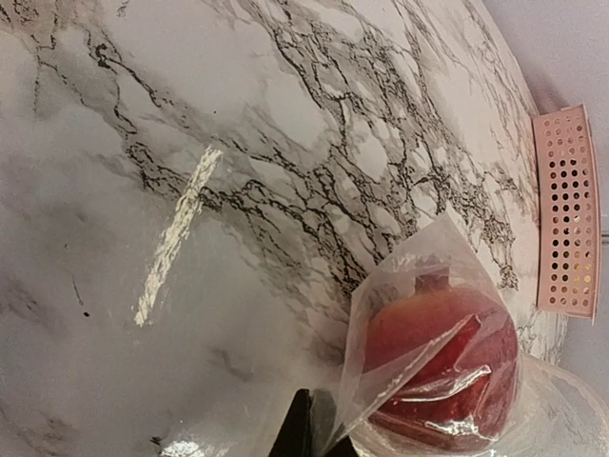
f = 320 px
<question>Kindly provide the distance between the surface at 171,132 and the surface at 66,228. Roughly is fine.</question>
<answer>4 cm</answer>
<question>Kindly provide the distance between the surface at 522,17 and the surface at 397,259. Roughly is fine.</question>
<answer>41 cm</answer>
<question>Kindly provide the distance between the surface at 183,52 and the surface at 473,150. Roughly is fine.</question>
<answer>21 cm</answer>
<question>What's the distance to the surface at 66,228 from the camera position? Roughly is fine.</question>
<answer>7 cm</answer>
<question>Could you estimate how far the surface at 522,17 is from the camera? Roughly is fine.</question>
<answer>29 cm</answer>
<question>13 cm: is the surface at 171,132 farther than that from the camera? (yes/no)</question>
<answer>no</answer>
